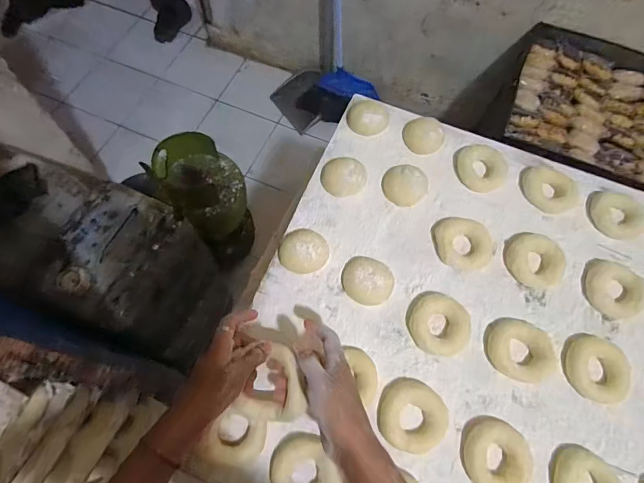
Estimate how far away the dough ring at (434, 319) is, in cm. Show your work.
Opposite edges: (405, 323), (470, 323)
Real size ~ 8.2 cm
Apparent size = 470 - 405 = 65 px
Focal length ~ 400 px
Depth = focal length * real size / apparent size = 400 * 8.2 / 65 = 50.5 cm
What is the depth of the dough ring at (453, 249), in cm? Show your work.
Opposite edges: (433, 242), (494, 243)
Real size ~ 8.3 cm
Apparent size = sqrt((494 - 433)**2 + (243 - 242)**2) = 61 px
Depth = focal length * real size / apparent size = 400 * 8.3 / 61 = 54.4 cm
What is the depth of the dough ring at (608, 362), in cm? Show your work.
Opposite edges: (596, 336), (596, 402)
Real size ~ 8.0 cm
Apparent size = 402 - 336 = 66 px
Depth = focal length * real size / apparent size = 400 * 8.0 / 66 = 48.5 cm
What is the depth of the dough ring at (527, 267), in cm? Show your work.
Opposite edges: (503, 261), (565, 261)
Real size ~ 8.4 cm
Apparent size = 565 - 503 = 62 px
Depth = focal length * real size / apparent size = 400 * 8.4 / 62 = 54.2 cm
